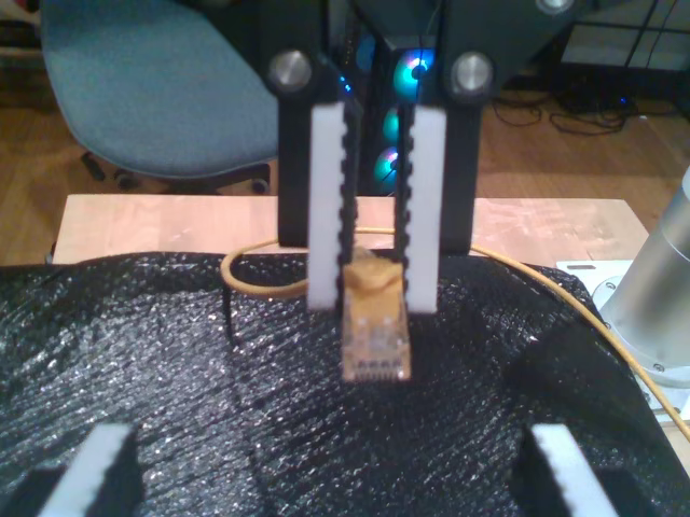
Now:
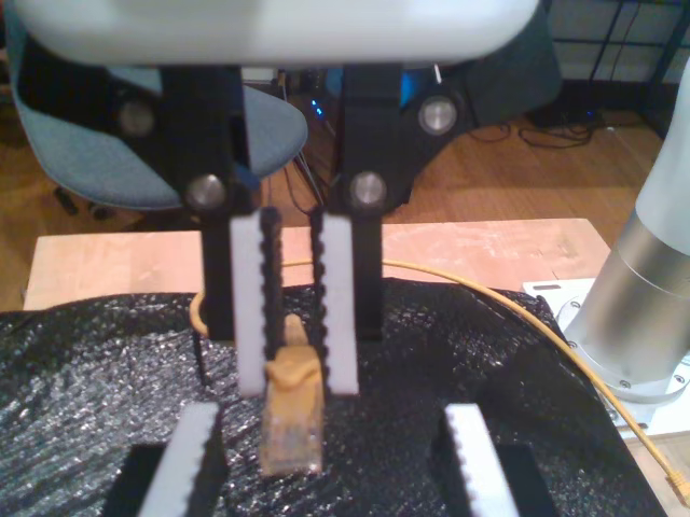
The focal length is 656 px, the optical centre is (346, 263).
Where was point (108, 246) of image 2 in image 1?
[137, 207]
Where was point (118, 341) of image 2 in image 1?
[148, 298]
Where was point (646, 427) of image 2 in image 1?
[679, 411]
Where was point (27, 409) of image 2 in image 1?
[55, 361]
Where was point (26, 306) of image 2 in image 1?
[55, 260]
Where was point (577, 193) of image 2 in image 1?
[607, 181]
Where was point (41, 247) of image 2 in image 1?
[70, 204]
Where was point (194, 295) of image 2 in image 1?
[224, 256]
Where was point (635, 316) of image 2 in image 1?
[675, 297]
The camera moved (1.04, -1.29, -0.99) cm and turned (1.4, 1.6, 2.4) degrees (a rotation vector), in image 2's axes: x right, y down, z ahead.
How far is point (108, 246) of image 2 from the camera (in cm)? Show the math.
Match in image 1: (137, 207)
Lens distortion: small
With the camera's turn undone = (137, 207) rotated by (-1.4, -1.6, -2.4) degrees = (115, 232)
Disparity in y = 232 - 246 = -14 px
Pixels from centre = 232 - 263 = -31 px
Depth = (focal length * move down - pixels from centre * move ahead) / disparity = (656 * (-1.29) - (-31) * (-0.99)) / (-14) = (-846.24 - 30.69) / (-14) = -876.93 / (-14) = 62.6 cm
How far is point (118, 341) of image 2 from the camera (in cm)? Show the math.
Match in image 1: (148, 298)
Lens distortion: small
With the camera's turn undone = (148, 298) rotated by (-1.4, -1.6, -2.4) degrees = (129, 323)
Disparity in y = 323 - 341 = -18 px
Pixels from centre = 323 - 263 = 60 px
Depth = (focal length * move down - pixels from centre * move ahead) / disparity = (656 * (-1.29) - 60 * (-0.99)) / (-18) = (-846.24 - (-59.4)) / (-18) = -786.84 / (-18) = 43.7 cm
